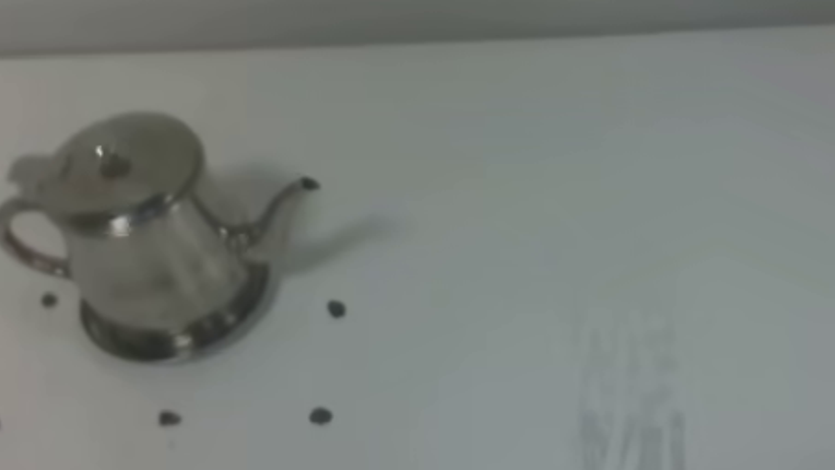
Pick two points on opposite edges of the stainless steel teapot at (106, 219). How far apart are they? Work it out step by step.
True size: about 12.3 cm
Endpoints: (9, 175), (264, 291)
Size in pixels = sqrt((264 - 9)^2 + (291 - 175)^2) = 280 px
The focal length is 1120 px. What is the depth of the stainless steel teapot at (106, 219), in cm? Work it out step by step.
Depth = focal length * true size / size in pixels = 1120 * 12.3 / 280 = 49.2 cm
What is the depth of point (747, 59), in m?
0.635
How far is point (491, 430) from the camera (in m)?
0.494
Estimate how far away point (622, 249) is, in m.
0.554
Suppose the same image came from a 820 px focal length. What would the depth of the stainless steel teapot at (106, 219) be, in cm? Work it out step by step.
Depth = focal length * true size / size in pixels = 820 * 12.3 / 280 = 36.0 cm
